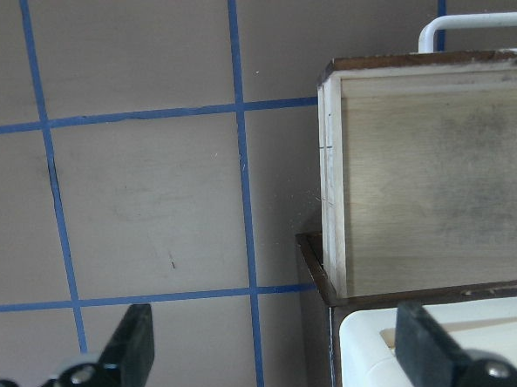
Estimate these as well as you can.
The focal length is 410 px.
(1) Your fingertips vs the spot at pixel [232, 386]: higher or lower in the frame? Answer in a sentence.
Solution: The fingertips are higher in the frame.
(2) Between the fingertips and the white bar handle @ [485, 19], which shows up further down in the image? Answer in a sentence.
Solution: In the image, the fingertips appear further down.
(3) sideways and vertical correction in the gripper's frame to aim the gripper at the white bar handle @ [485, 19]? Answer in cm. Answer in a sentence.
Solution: To center the white bar handle @ [485, 19] on the tool axis, the gripper moves 18.3 cm right and 15.5 cm up.
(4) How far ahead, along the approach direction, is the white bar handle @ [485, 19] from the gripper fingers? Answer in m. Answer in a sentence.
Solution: To be level with the white bar handle @ [485, 19], the gripper must still advance 0.216 m.
